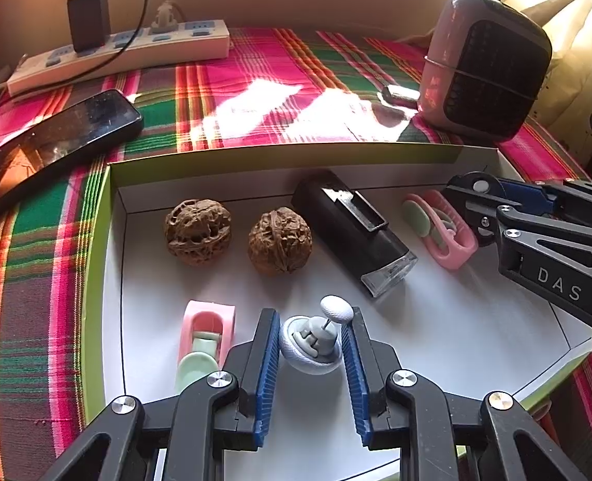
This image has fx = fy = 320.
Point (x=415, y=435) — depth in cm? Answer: around 5.7 centimeters
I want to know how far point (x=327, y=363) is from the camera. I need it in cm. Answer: around 10.8 centimeters
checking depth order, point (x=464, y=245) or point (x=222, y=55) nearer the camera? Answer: point (x=464, y=245)
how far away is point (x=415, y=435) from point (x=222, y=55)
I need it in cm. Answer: around 33.7 centimeters
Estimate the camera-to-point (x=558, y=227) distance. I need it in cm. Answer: around 9.9 centimeters
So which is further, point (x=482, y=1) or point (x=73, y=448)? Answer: point (x=482, y=1)
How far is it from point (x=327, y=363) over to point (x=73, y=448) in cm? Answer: around 8.7 centimeters
